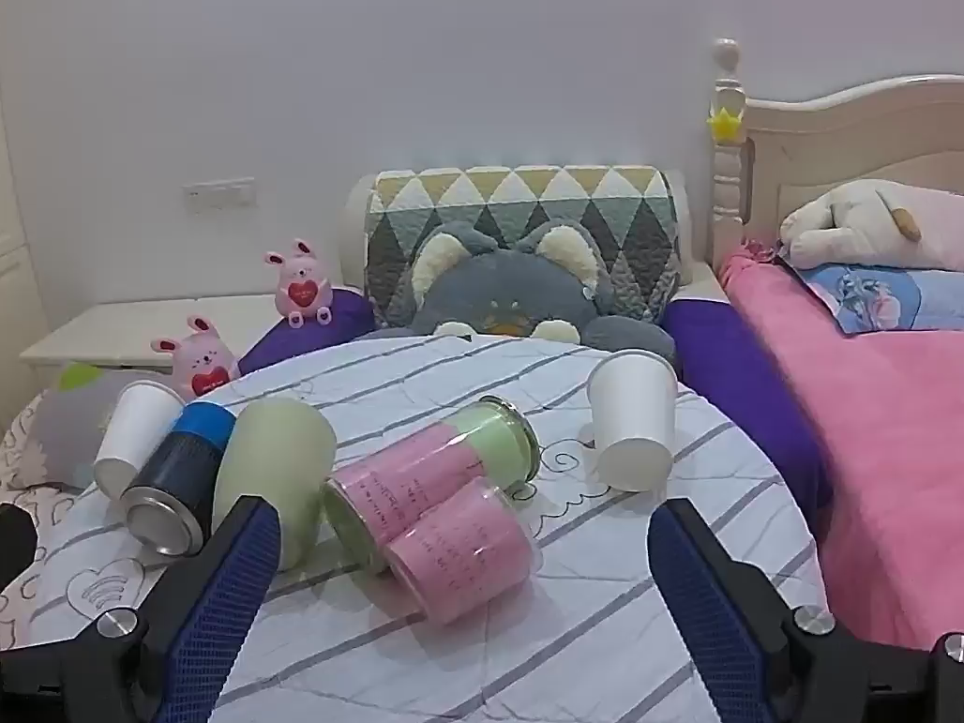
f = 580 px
### What gripper opening do I need for the pink cup at [469, 549]?
Around 2.6 in.

### What is the distance between the camera and the white paper cup at [636, 387]?
Around 15.3 in.

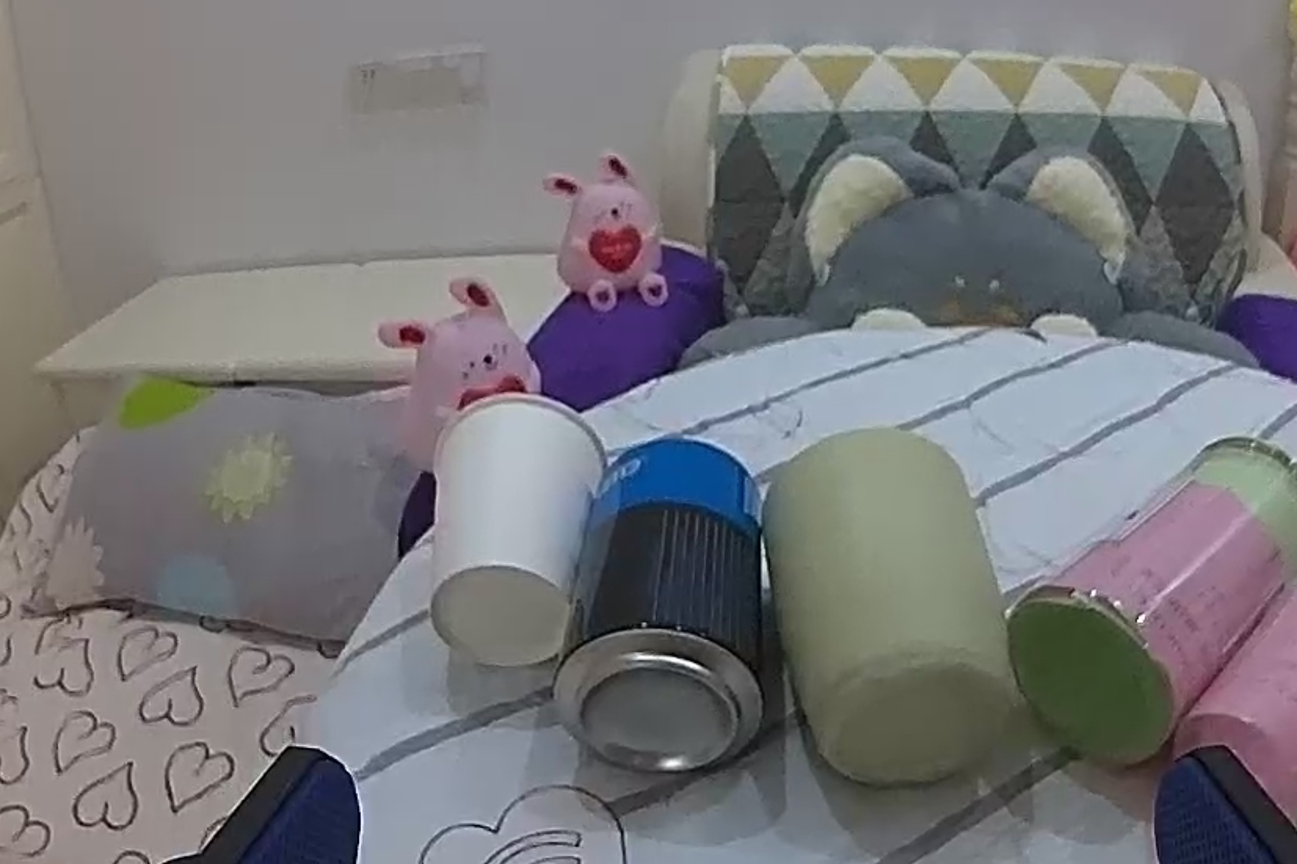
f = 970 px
### What gripper opening do I need for the blue-black can?
Around 2.3 in.

### What is the distance between the camera and the blue-black can?
Around 10.6 in.

